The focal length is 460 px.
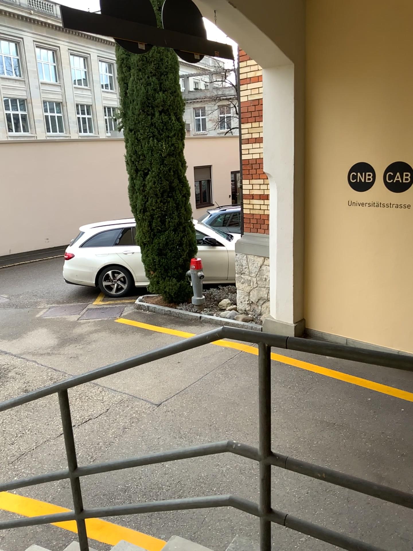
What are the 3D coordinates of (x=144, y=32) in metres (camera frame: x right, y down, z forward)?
(-0.51, -1.96, 3.78)

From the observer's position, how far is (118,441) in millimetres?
3986

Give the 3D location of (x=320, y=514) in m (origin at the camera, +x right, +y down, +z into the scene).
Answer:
(0.79, 1.68, 3.14)

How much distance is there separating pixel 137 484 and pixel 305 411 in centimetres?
175

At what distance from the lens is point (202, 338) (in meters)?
1.68

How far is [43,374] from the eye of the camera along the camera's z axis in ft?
15.5

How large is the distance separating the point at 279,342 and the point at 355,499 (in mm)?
2435

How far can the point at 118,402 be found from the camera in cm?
468

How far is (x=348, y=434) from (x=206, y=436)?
123cm

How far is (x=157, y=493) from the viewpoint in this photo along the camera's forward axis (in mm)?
3314

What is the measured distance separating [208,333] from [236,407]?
303 cm

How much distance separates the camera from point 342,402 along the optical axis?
444 centimetres

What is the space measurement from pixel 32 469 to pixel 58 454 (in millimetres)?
274

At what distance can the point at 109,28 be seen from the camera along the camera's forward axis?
11.5 feet

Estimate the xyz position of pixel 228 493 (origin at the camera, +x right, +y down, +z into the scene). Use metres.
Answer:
(0.16, 1.57, 3.21)

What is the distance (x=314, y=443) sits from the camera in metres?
3.84

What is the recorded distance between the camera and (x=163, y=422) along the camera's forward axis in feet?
14.0
